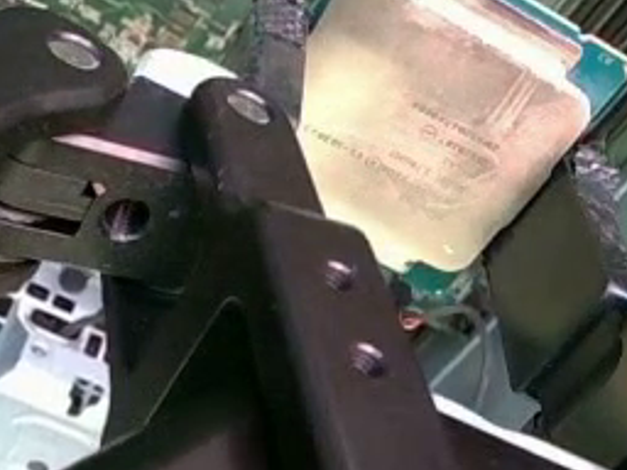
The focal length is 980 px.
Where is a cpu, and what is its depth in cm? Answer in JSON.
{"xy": [449, 91], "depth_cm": 14.0}
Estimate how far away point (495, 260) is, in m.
0.15
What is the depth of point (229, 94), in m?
0.11
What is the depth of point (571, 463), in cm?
9.5
